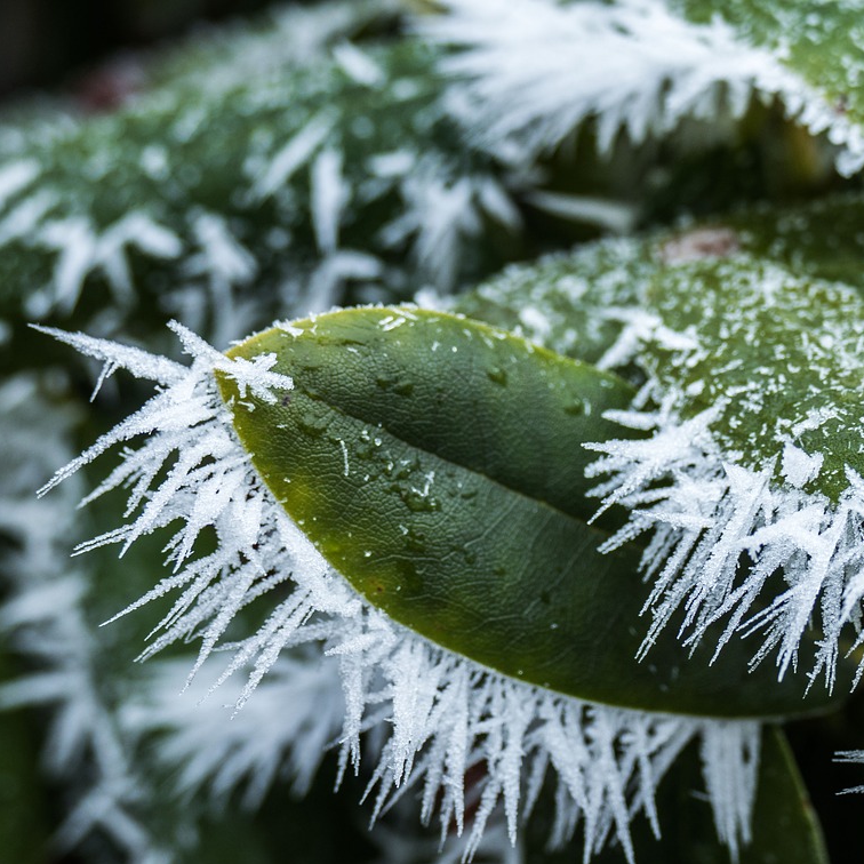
> What is the distance between the camera and the green leaf at (x=471, y=502)?
Roughly 5.6 inches.
> Can you tell how far the spot at pixel (x=346, y=543) is from the camera?
Roughly 5.4 inches.
> Where along the depth axis is the spot at pixel (x=783, y=519), counting from the camera?
Roughly 5.4 inches.
> Would you say the spot at pixel (x=532, y=581) sits under 3 inches away from the camera? Write 1 for yes and 0 for no.
0
> Less than 3 inches between the lens and the spot at pixel (x=639, y=549)? Write 1 for yes and 0 for no.
0
